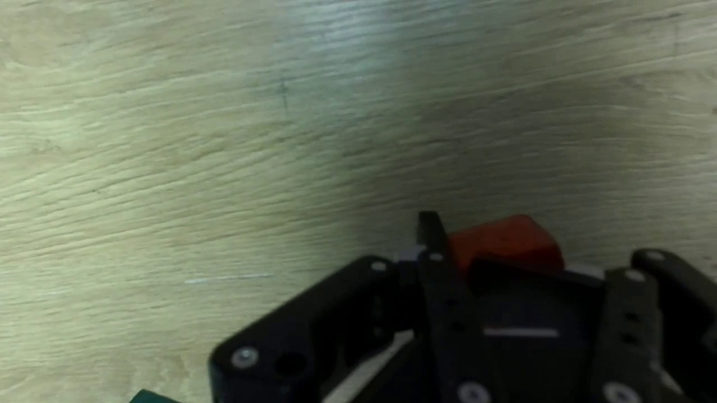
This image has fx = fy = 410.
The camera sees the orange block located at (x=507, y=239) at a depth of 14.4 centimetres.
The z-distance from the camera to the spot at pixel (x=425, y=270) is 11.9 centimetres.
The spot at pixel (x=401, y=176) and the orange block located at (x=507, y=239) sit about 5.2 centimetres from each other.
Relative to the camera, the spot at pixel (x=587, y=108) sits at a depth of 16.3 centimetres.
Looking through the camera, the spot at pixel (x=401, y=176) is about 17.4 centimetres away.
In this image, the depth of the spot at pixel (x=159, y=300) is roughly 19.5 centimetres.
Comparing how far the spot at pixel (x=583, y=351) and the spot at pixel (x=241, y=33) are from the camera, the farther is the spot at pixel (x=241, y=33).
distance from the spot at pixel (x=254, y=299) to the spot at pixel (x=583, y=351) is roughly 14.5 centimetres
